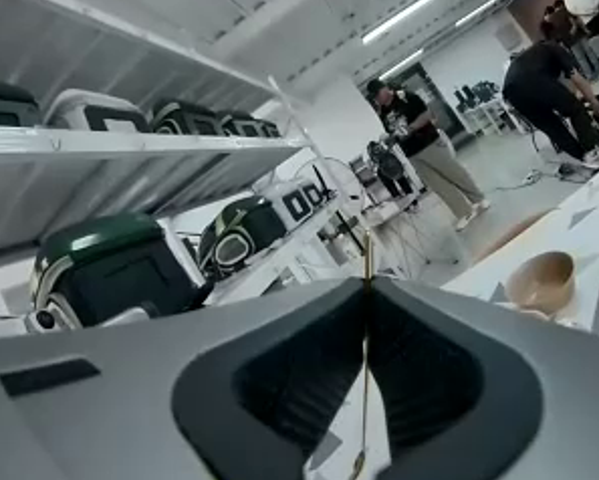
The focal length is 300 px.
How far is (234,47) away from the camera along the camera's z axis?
2446 millimetres

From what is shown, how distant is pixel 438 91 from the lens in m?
4.066

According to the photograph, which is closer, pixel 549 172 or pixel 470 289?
pixel 470 289

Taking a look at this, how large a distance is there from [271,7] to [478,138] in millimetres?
3920

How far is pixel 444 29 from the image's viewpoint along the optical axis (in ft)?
11.821

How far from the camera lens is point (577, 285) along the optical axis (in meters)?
0.369

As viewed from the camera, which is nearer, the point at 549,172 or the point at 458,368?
the point at 458,368

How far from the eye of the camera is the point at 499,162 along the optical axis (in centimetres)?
334.8

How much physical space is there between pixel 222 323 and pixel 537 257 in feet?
1.746

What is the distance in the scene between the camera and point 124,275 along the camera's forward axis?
0.605 meters

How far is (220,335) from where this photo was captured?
0.270ft

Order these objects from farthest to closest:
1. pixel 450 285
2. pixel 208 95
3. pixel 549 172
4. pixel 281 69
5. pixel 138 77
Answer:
pixel 281 69, pixel 549 172, pixel 208 95, pixel 138 77, pixel 450 285

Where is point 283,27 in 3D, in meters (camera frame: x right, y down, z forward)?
(-0.278, -2.188, 2.718)

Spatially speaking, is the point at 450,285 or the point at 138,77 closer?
the point at 450,285

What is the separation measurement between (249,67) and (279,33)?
2.008 ft

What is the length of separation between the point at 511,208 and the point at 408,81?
300.2cm

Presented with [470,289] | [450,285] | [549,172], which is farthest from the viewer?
[549,172]

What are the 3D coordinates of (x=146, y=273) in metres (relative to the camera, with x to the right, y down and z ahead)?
(-0.312, 0.080, 0.648)

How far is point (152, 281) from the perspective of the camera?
65.1 centimetres

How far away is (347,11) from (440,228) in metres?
2.842

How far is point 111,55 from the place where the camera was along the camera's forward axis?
33.42 inches

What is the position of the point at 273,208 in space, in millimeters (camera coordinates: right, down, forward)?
(-123, -140, 1447)
